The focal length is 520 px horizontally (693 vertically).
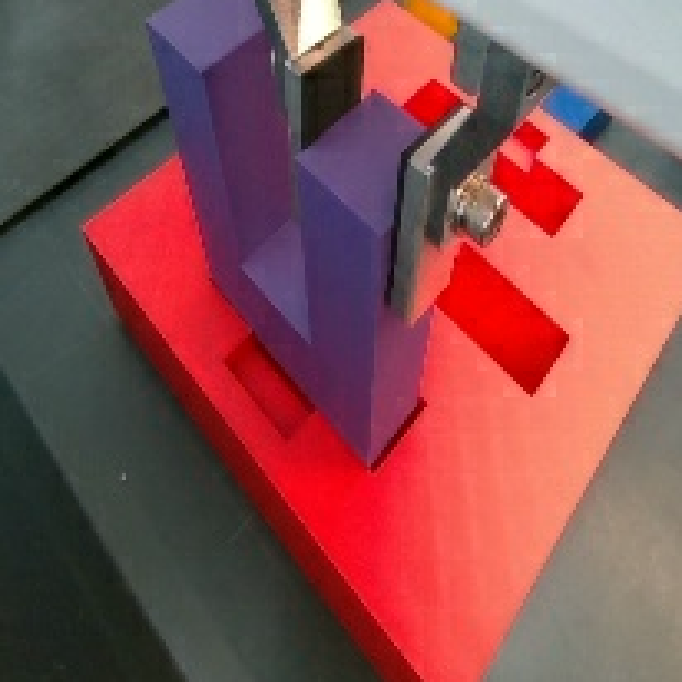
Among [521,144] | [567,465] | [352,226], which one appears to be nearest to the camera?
[352,226]

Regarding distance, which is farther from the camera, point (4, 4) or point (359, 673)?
point (4, 4)

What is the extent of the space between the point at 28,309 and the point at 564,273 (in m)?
0.292

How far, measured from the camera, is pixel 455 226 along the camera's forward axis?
0.387ft

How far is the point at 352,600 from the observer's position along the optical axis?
19.2 centimetres

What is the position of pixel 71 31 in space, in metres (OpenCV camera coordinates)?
(-0.173, -0.149, 0.329)

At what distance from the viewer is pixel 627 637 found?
0.232 meters

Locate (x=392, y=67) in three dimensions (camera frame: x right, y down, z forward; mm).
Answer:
(31, -125, 317)

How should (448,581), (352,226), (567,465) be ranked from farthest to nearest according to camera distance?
(567,465), (448,581), (352,226)

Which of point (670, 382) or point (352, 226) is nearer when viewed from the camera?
point (352, 226)

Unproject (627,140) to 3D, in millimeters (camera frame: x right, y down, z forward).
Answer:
(211, -110, 382)

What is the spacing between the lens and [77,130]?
336mm

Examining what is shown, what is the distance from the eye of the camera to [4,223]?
32.0cm

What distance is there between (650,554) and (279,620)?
7.02 inches

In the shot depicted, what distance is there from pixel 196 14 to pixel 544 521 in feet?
0.598

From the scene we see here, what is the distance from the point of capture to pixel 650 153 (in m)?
0.377

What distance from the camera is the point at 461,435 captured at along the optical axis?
8.36 inches

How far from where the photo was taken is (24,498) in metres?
0.208

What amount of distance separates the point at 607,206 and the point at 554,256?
4.4 centimetres

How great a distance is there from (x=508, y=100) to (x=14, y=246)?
31.6cm

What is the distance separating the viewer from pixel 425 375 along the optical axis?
0.224 m

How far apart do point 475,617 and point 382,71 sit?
0.238 m

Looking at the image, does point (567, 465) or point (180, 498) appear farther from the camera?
point (180, 498)
